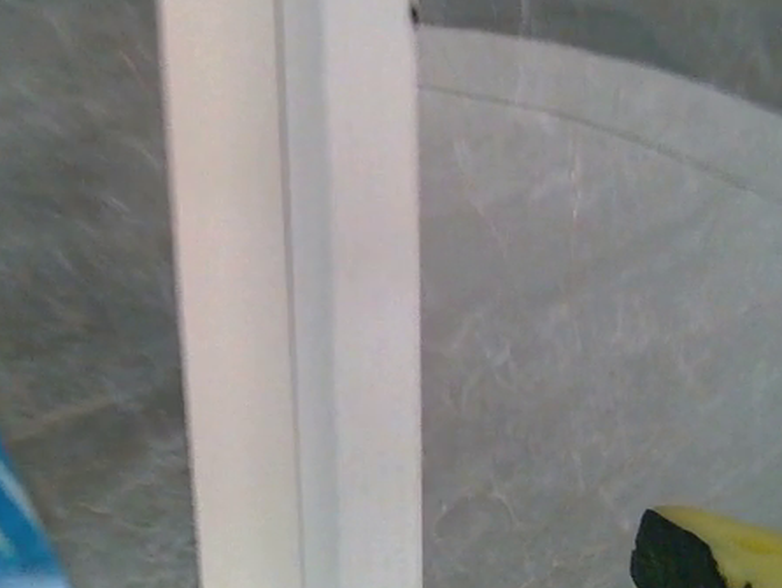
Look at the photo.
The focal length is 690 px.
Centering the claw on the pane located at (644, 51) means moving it 8.8 cm to the right and 5.0 cm up.
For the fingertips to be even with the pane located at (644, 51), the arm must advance 12.1 cm.
